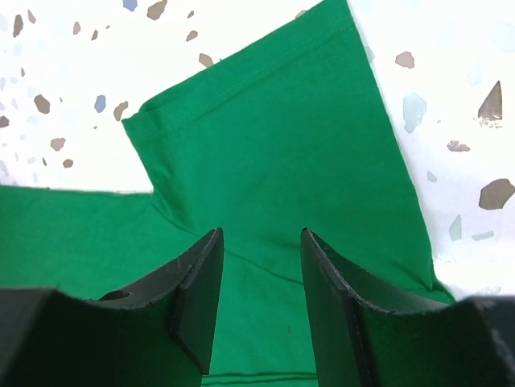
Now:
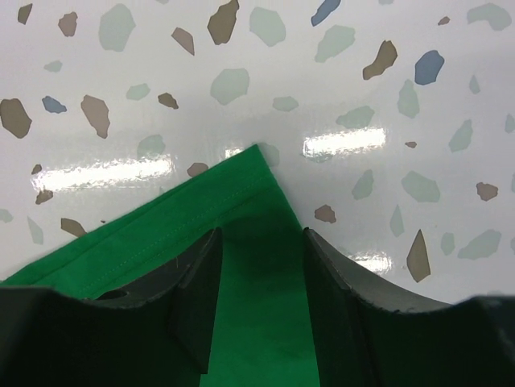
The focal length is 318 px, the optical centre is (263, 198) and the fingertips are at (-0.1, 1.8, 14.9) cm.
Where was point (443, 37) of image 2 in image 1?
out of view
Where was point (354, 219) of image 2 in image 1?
[432, 66]
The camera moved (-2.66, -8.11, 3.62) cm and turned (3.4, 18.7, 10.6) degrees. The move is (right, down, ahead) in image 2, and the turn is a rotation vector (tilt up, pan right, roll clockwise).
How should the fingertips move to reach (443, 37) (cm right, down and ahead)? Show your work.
Same point in image 1: out of view, so can't triangulate
Estimated depth ≈ 14.1 cm
Right of the camera = (x - centre x) * depth / focal length = (443 - 263) * 14.1 / 318 = 8.0 cm
Down from the camera = (y - centre y) * depth / focal length = (37 - 198) * 14.1 / 318 = -7.1 cm
From the fingertips = (right, down, depth) - fingertips = (8.0, -7.1, 14.1) - (-0.1, 1.8, 14.9) = (8.1, -8.9, -0.8) cm
Between the fingers? no
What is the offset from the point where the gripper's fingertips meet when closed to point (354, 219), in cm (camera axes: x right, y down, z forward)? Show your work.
Same point in image 1: (432, 66)
Lens distortion: small
Corrected for the turn = (432, 66) rotated by (-3.4, -18.7, -10.6) degrees = (292, 82)
Disparity in y = 82 - 219 = -137 px
Pixels from centre = 82 - 198 = -116 px
Depth = (focal length * move down - pixels from centre * move ahead) / disparity = (318 * (-8.11) - (-116) * 3.62) / (-137) = (-2578.98 - (-419.92)) / (-137) = -2159.06 / (-137) = 15.8 cm
Right of the camera = (x - centre x) * depth / focal length = (354 - 263) * 15.8 / 318 = 4.5 cm
Down from the camera = (y - centre y) * depth / focal length = (219 - 198) * 15.8 / 318 = 1.0 cm
From the fingertips = (right, down, depth) - fingertips = (4.5, 1.0, 15.8) - (-0.1, 1.8, 14.9) = (4.6, -0.8, 0.9) cm
Between the fingers? maybe
